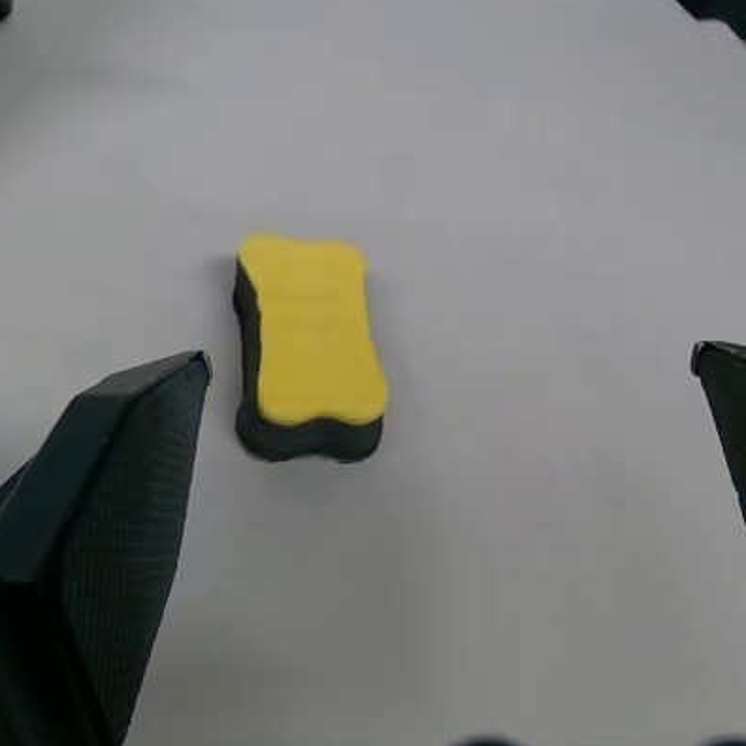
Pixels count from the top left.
Prompt: How far away from the viewer does the eraser at pixel (315, 387) sit, in cm? Format: JSON
Response: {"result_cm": 17}

Prompt: What does the eraser at pixel (315, 387) measure across, in cm? Format: JSON
Response: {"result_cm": 3}

